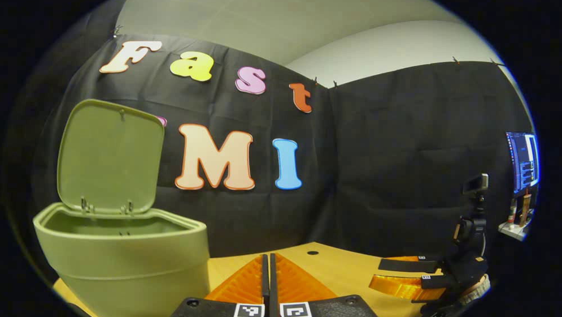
Comparing the spot at (348, 280) with the spot at (345, 177), the nearer to the camera is the spot at (348, 280).
The distance separating the spot at (194, 114) and the spot at (329, 168) is roughly 867 millimeters.
The spot at (276, 103) is at a depth of 1020 millimeters.
